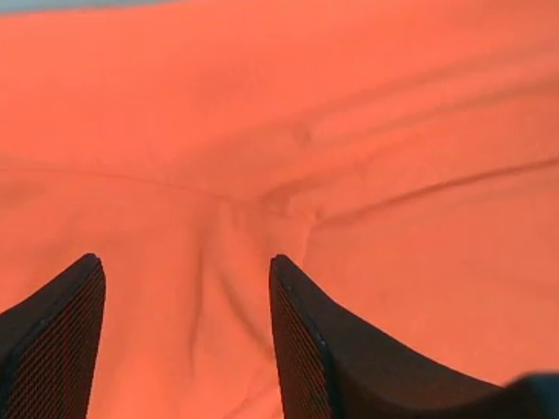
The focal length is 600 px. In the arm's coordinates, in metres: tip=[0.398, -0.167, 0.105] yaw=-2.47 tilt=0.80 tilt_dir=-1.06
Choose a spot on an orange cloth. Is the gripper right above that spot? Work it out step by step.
Orange cloth: pixel (461, 140)
Going straight down, the gripper lands at: (157, 210)
Error right in the picture ≈ 0.131 m
Error up in the picture ≈ 0.026 m
Picture right, in the arm's axes = (cos(yaw), sin(yaw)) = (cos(-2.47), sin(-2.47)) = (-0.783, -0.622)
Picture up, in the arm's axes = (-sin(yaw), cos(yaw)) = (0.622, -0.783)
Move = error right * picture right + error up * picture up = 0.131 * (-0.783, -0.622) + 0.026 * (0.622, -0.783) = (-0.086, -0.102) m
Target = tip + move = (0.398, -0.167) + (-0.086, -0.102) = (0.312, -0.269) m
Length of the move = sqrt((-0.086)^2 + (-0.102)^2) = 0.133 m
Lined up (within 0.02 m)? 0.133 >= 0.02, so no
